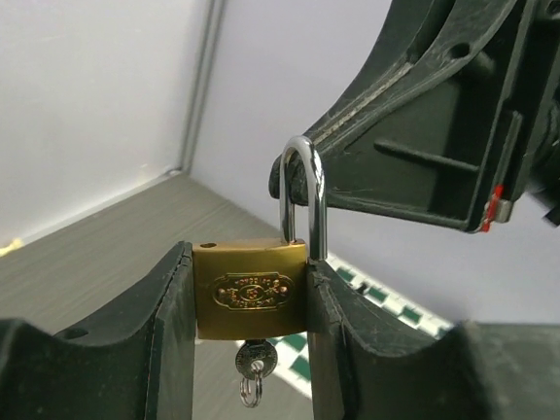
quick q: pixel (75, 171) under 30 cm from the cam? No.
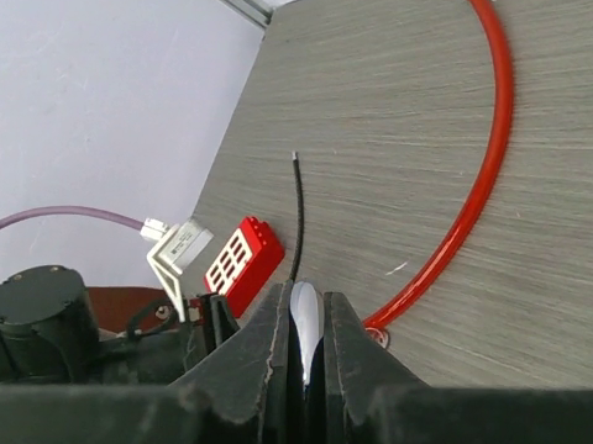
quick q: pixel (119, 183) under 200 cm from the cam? Yes.
